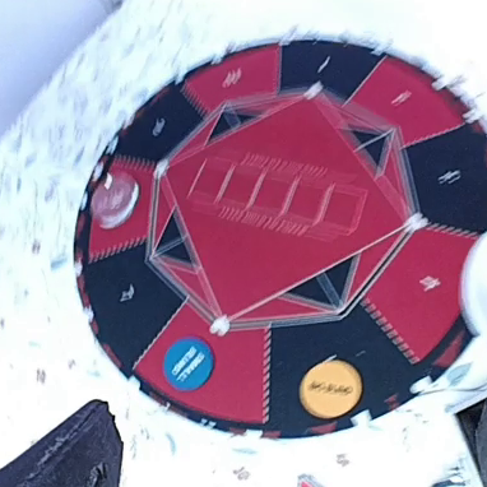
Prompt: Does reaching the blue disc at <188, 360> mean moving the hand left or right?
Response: left

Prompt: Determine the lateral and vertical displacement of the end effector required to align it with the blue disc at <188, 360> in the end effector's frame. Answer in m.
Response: 0.098 m to the left / 0.203 m down

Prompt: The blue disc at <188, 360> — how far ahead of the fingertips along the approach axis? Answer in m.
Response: 0.218 m

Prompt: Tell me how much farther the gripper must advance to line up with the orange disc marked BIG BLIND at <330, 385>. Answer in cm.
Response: 18.5 cm

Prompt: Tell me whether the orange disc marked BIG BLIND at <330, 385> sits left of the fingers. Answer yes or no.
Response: no

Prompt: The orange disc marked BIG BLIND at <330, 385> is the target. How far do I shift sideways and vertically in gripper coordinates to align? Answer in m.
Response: 0.031 m to the right / 0.198 m down

